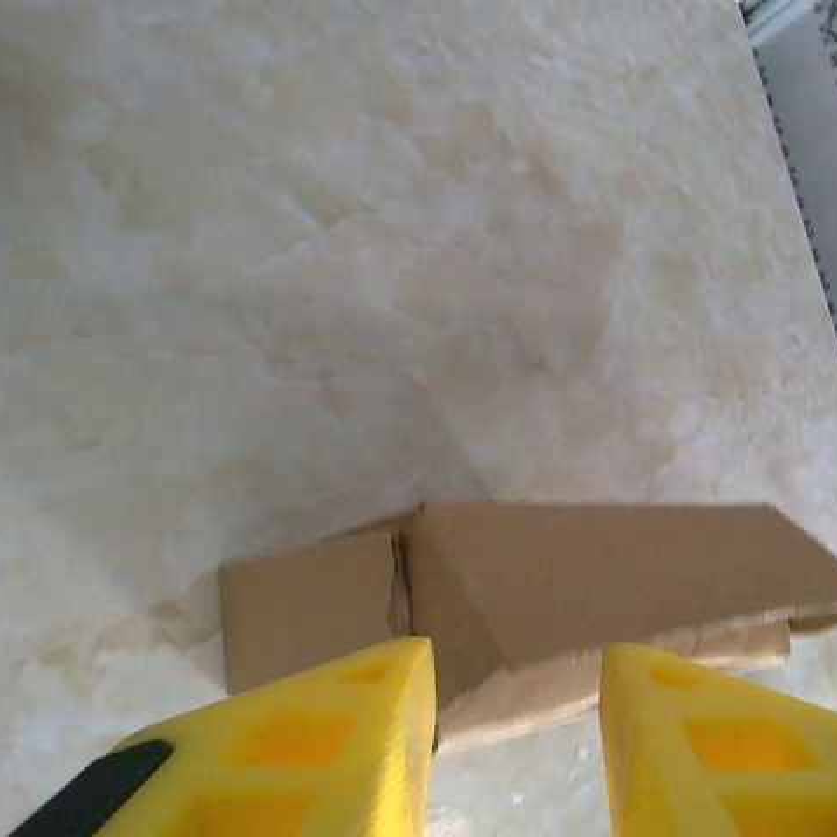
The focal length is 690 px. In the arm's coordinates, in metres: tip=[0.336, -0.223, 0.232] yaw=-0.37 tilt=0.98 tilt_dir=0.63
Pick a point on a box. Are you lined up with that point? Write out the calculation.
Box: pixel (560, 585)
Spot straight below the gripper: (152, 656)
Offset right in the picture ≈ 0.048 m
Offset up in the picture ≈ 0.018 m
Picture right, in the arm's axes = (cos(yaw), sin(yaw)) = (cos(-0.37), sin(-0.37)) = (0.932, -0.362)
Picture up, in the arm's axes = (-sin(yaw), cos(yaw)) = (0.362, 0.932)
Move = offset right × picture right + offset up × picture up = 0.048 × (0.932, -0.362) + 0.018 × (0.362, 0.932) = (0.051, -0.001) m
Target = tip + move = (0.336, -0.223) + (0.051, -0.001) = (0.387, -0.224) m
Length of the move = √(0.051² + (-0.001)²) = 0.051 m
Lined up (within 0.02 m)? 0.051 ≥ 0.02, so no
